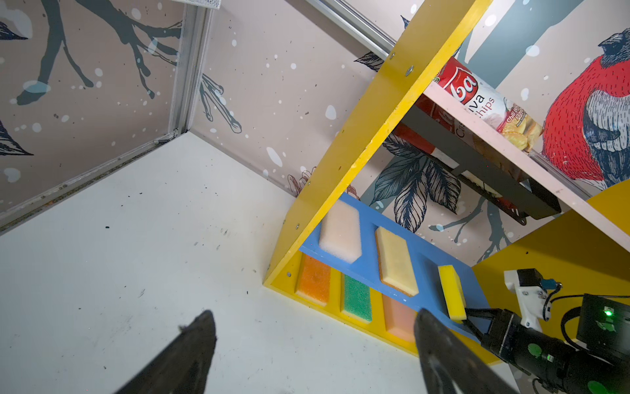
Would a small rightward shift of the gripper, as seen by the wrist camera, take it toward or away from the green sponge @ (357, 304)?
Toward
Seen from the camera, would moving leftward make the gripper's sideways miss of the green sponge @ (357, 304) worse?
Yes
